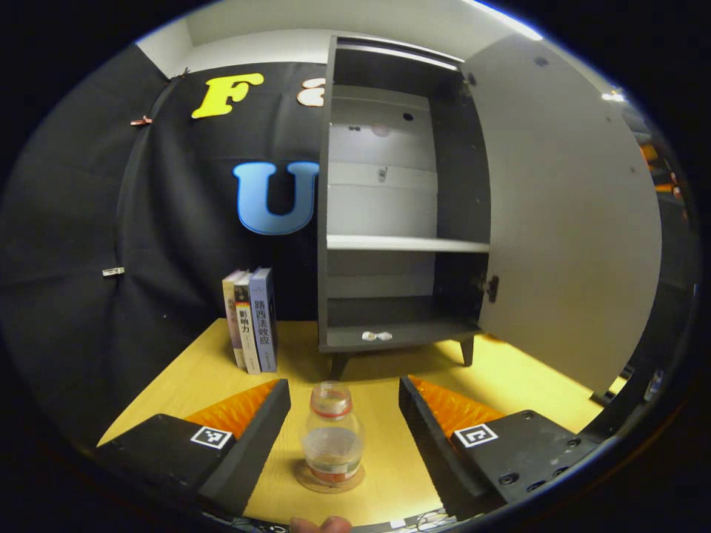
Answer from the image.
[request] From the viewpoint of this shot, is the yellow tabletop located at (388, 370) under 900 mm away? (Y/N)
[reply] Y
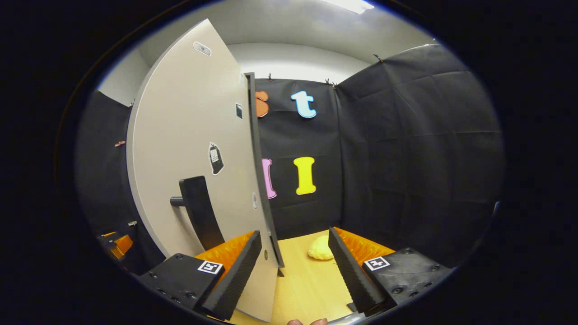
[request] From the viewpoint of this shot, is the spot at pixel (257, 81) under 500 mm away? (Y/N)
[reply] N
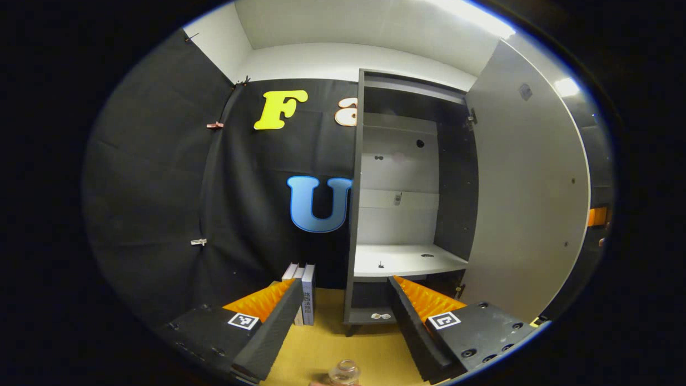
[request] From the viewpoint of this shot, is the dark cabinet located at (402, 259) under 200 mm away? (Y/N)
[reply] N
